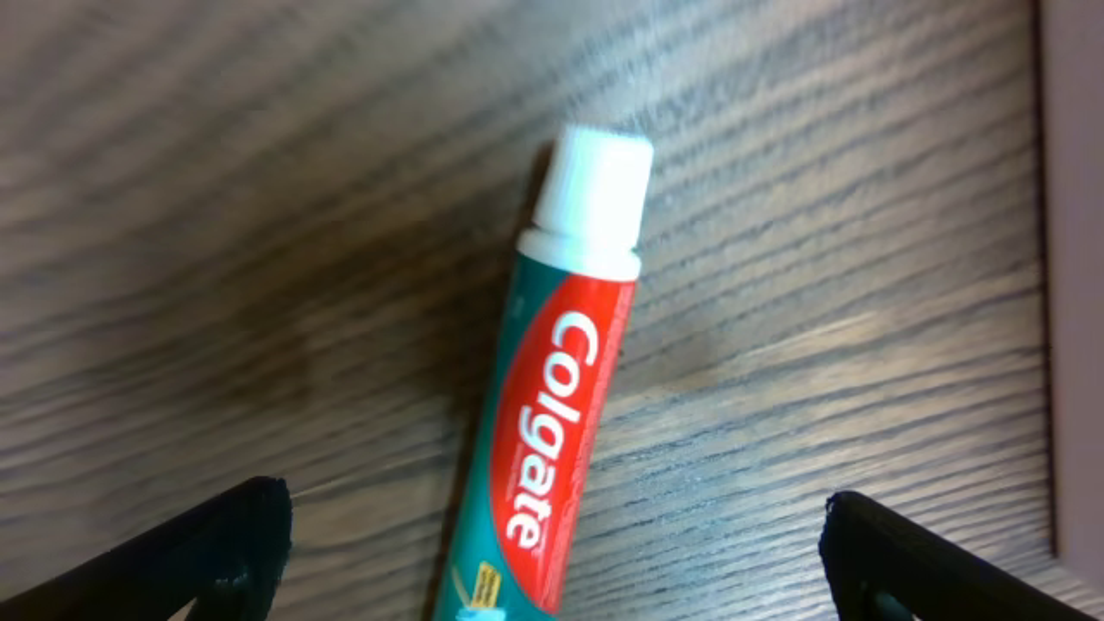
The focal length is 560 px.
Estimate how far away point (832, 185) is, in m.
0.113
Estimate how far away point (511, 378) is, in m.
0.099
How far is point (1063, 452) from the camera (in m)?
0.130
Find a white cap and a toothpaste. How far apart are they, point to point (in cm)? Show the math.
White cap: at (595, 180), depth ~ 9.3 cm
Toothpaste: at (570, 302), depth ~ 9.3 cm
Gap in the image plane ~ 2.1 cm
Depth gap = 9.3 - 9.3 = 0.0 cm
Total distance = sqrt(gap in the image plane**2 + depth gap**2) = sqrt(2.1**2 + 0.0**2) = 2.1 cm
